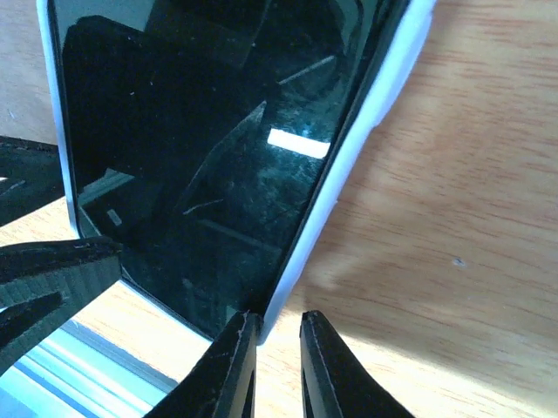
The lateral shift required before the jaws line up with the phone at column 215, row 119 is 1.4 centimeters left.
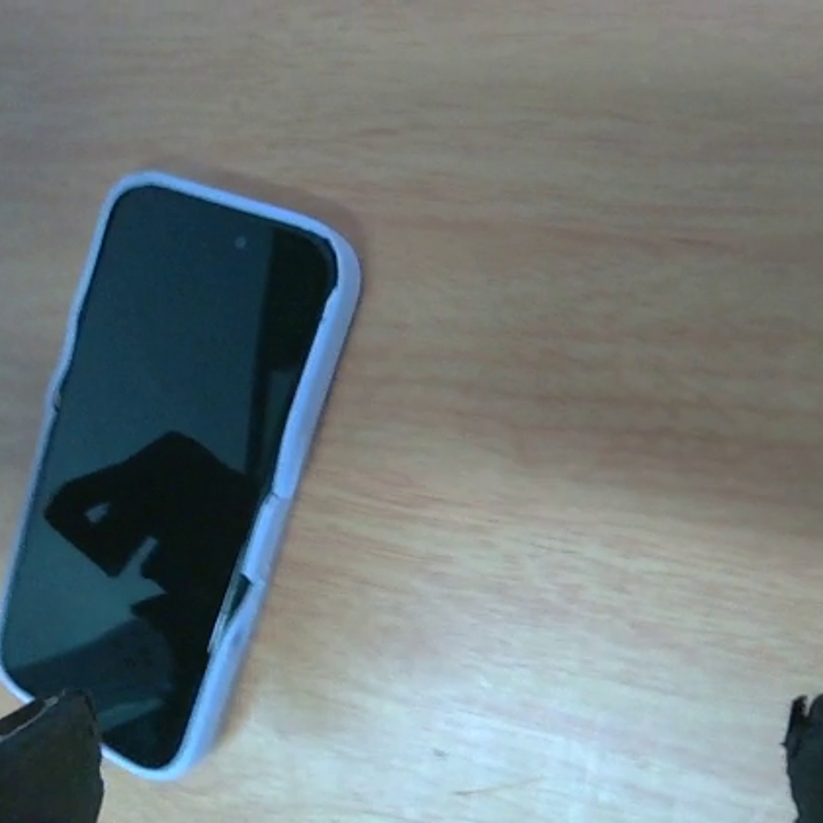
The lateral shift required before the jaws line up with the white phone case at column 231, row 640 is 5.5 centimeters left.
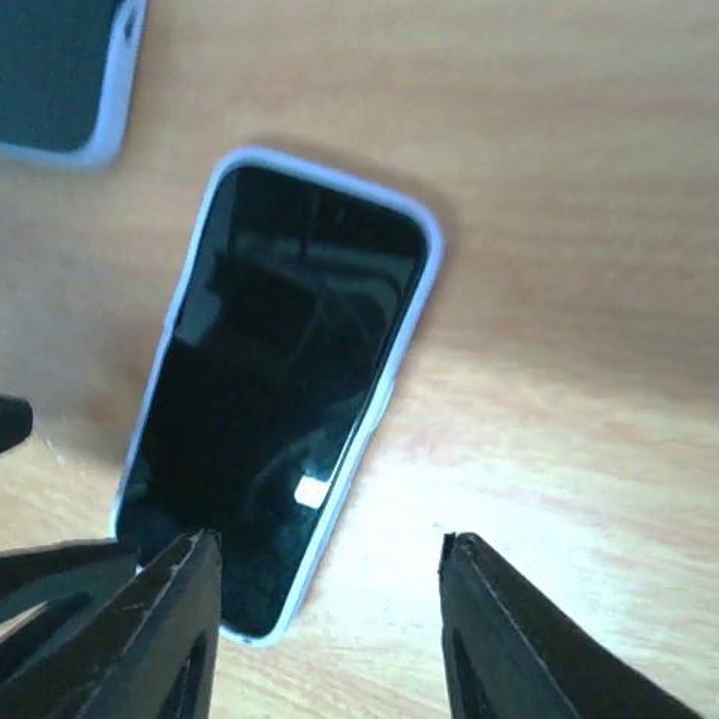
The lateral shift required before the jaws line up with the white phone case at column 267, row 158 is 1.9 centimeters left.
